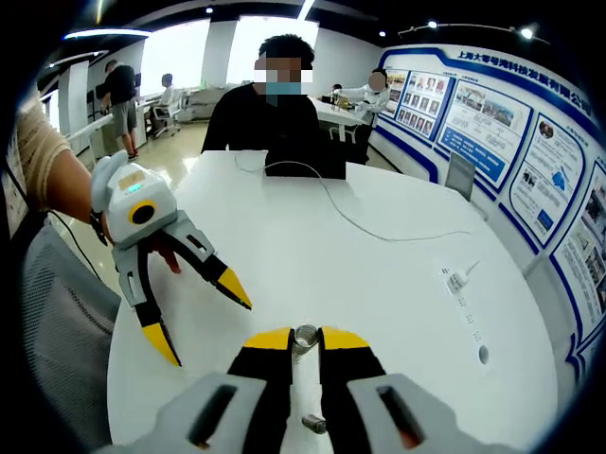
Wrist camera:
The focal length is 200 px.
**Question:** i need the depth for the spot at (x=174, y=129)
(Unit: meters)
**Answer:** 2.888

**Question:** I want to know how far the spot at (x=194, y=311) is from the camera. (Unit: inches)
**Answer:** 8.3

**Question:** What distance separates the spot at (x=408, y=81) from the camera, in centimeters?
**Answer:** 233.9

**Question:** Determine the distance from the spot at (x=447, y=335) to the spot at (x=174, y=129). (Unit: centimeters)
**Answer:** 447.0

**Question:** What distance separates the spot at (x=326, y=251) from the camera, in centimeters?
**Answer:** 33.7

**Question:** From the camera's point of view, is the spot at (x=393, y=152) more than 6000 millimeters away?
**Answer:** No

